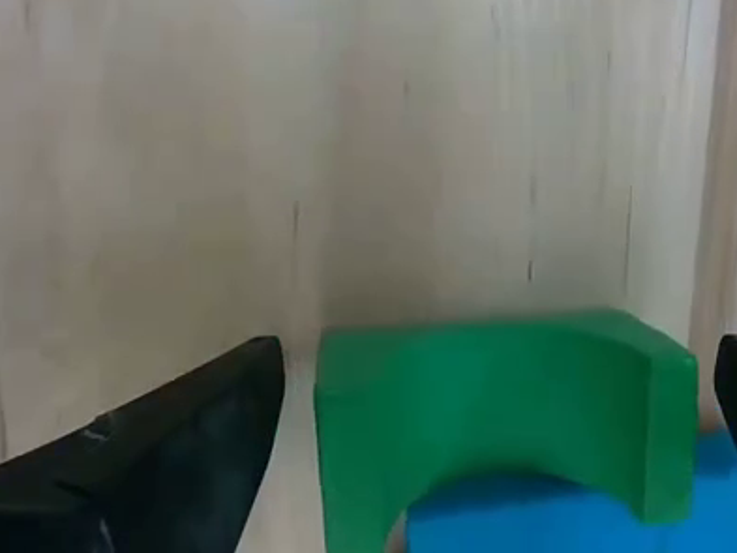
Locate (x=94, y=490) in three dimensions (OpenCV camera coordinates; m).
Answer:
(-0.026, 0.020, 0.063)

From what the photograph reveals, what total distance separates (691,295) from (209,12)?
0.10 m

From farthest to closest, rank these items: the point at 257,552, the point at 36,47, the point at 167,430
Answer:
the point at 257,552
the point at 36,47
the point at 167,430

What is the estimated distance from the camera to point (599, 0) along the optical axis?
10.5cm

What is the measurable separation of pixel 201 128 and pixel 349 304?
4.0cm

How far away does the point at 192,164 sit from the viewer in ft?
0.36

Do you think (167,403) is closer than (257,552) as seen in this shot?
Yes

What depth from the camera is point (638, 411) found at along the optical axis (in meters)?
0.10

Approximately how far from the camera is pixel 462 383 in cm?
10.9

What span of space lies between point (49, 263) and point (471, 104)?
78mm

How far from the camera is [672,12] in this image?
0.346 feet

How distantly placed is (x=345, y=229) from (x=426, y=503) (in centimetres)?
5.2

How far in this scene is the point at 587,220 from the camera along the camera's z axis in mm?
113

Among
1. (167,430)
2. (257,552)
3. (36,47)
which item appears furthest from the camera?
(257,552)

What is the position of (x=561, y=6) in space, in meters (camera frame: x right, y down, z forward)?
(0.035, -0.049, 0.105)

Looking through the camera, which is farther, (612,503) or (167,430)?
(612,503)

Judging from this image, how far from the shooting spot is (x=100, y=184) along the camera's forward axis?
0.359 feet

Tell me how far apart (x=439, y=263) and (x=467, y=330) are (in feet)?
0.04

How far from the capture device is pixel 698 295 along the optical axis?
118mm

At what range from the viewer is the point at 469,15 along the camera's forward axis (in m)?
0.10

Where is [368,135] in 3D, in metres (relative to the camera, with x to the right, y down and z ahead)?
(0.000, -0.025, 0.109)

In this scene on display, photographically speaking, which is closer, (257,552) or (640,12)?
(640,12)

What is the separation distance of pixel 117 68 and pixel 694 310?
0.381 ft
